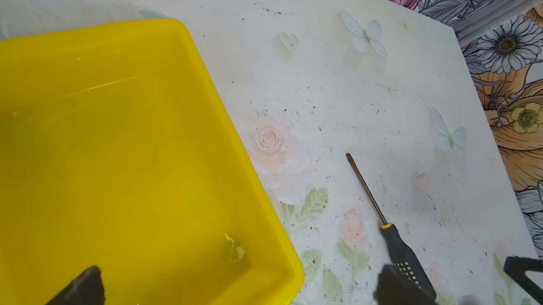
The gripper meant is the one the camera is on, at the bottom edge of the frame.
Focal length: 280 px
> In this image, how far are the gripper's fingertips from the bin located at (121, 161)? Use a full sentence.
The bin located at (121, 161) sits 19.9 cm from the gripper's fingertips.
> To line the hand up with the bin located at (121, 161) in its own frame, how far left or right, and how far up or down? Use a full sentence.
It's 10.9 cm left and 5.6 cm down in the gripper's frame.
